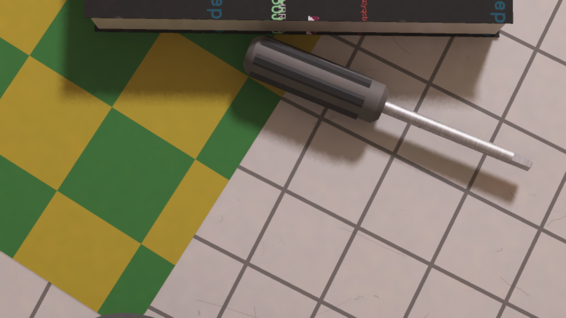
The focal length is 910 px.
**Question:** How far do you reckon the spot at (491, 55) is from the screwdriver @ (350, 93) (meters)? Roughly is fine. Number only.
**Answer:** 0.08

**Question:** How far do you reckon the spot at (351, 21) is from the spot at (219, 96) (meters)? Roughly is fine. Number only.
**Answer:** 0.08

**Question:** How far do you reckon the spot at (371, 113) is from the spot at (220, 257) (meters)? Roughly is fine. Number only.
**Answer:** 0.10

